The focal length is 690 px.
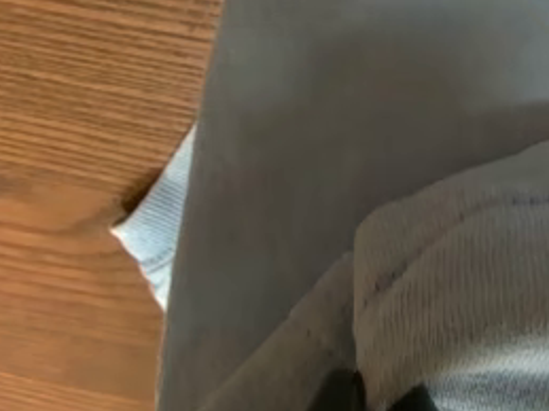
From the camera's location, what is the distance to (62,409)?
12.91 inches

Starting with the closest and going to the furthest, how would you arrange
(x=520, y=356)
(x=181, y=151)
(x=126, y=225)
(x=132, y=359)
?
(x=520, y=356) < (x=181, y=151) < (x=126, y=225) < (x=132, y=359)

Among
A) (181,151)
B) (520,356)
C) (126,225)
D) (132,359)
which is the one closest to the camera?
(520,356)

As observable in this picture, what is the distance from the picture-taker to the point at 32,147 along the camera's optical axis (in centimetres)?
20.9

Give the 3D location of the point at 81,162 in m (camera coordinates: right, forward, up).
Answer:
(-0.055, 0.208, 0.013)

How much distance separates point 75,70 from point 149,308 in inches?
3.92

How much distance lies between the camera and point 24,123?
0.668 ft

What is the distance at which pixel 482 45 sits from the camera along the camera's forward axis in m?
0.133

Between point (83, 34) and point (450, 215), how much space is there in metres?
0.102

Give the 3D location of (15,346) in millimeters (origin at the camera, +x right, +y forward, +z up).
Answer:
(-101, 296, -56)

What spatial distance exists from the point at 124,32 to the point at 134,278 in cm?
9.9

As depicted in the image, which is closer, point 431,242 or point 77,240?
point 431,242

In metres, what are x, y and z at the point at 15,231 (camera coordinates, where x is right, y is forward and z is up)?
(-0.083, 0.241, -0.008)

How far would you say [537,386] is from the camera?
13.0cm

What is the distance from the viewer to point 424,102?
0.138 m

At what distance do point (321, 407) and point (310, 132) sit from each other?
0.074 m

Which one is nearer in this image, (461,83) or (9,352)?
(461,83)

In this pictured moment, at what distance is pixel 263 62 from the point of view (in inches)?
5.68

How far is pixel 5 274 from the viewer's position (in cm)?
26.0

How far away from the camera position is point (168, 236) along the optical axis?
0.705 ft

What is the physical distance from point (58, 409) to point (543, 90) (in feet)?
0.887

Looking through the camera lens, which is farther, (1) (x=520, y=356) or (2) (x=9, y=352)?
(2) (x=9, y=352)

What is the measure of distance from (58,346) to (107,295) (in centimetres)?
4.8
